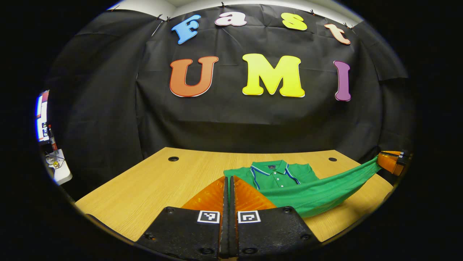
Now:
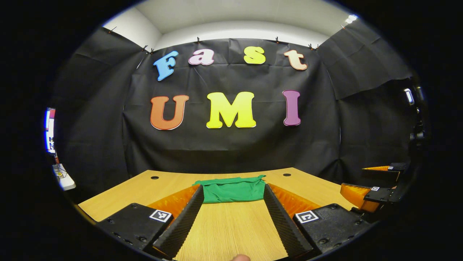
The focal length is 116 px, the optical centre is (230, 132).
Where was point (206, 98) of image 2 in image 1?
[241, 59]
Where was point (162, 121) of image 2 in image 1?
[185, 87]
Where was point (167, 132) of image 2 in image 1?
[191, 100]
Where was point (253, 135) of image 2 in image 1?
[301, 108]
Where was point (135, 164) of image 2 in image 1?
[150, 139]
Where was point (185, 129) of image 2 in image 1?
[214, 96]
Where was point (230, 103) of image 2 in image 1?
[273, 66]
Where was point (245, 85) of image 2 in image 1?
[288, 49]
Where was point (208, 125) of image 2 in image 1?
[245, 91]
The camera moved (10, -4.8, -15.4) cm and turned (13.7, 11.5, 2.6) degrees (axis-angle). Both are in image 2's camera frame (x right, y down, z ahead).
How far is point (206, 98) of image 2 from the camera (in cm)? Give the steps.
Same point in image 1: (241, 59)
Lens distortion: too large to triangulate
Depth ≈ 74.9 cm
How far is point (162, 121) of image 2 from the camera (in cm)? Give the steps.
Same point in image 1: (185, 87)
Lens distortion: too large to triangulate
Depth ≈ 68.7 cm
